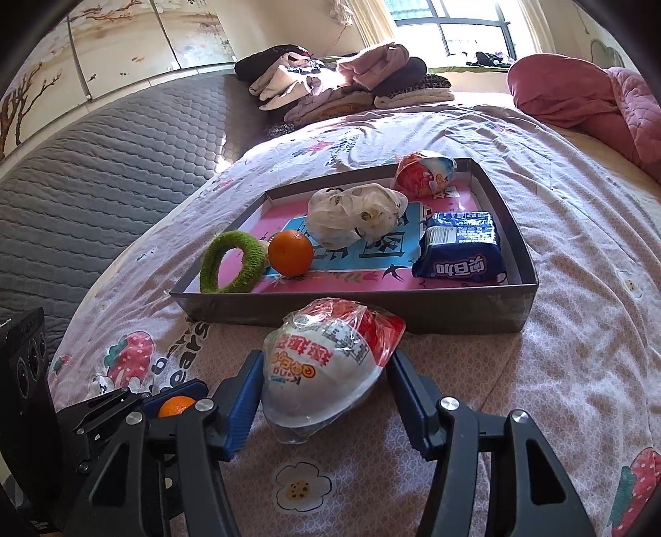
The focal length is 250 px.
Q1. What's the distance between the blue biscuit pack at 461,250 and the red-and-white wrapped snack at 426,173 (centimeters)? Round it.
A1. 12 centimeters or so.

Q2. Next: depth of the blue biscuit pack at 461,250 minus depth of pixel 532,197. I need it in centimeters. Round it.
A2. Around -6 centimeters, I think.

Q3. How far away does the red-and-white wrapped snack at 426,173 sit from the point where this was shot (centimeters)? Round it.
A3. It's 22 centimeters away.

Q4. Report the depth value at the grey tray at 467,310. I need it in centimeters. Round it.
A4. 12 centimeters, roughly.

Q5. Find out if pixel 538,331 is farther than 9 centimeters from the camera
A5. Yes

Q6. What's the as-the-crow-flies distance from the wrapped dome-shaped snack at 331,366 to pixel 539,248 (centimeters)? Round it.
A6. About 19 centimeters.

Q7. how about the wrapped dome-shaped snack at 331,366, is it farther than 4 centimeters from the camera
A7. Yes

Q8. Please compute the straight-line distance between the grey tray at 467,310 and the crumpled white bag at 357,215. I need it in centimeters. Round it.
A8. roughly 11 centimeters

